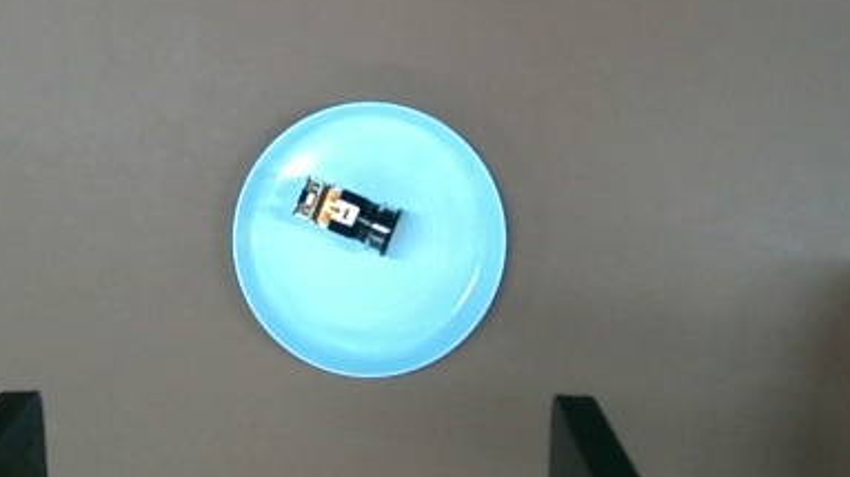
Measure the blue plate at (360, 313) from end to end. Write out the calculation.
Real size ≈ 18.5 cm
Opposite edges: (369, 103), (369, 376)
Size in pixels = 376 - 103 = 273 px
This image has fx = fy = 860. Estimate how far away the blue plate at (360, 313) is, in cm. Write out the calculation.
Distance = focal length · real size / size in pixels = 860 · 18.5 / 273 = 58.3 cm
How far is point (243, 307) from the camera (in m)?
0.60
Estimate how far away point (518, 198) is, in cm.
60.4
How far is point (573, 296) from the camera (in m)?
0.60
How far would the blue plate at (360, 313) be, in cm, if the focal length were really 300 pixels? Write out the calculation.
Distance = focal length · real size / size in pixels = 300 · 18.5 / 273 = 20.3 cm
